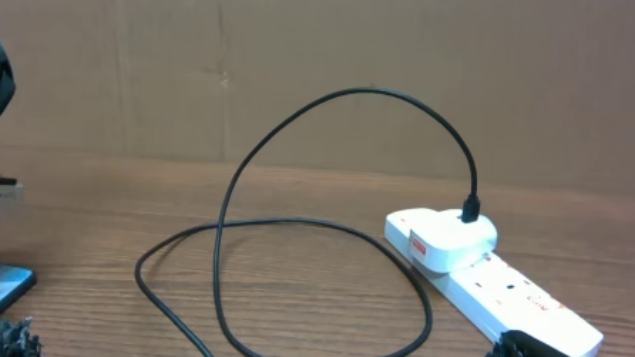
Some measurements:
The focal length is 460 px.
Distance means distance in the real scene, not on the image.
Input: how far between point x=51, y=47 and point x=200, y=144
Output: Estimated: 241 mm.
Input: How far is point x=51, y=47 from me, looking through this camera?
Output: It's 598 mm away.
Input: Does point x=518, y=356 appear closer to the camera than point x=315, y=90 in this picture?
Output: Yes
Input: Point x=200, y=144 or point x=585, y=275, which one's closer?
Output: Point x=585, y=275 is the nearer one.
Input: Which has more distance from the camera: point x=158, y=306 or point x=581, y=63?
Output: Point x=581, y=63 is farther.
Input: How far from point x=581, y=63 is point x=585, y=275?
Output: Roughly 257 mm.
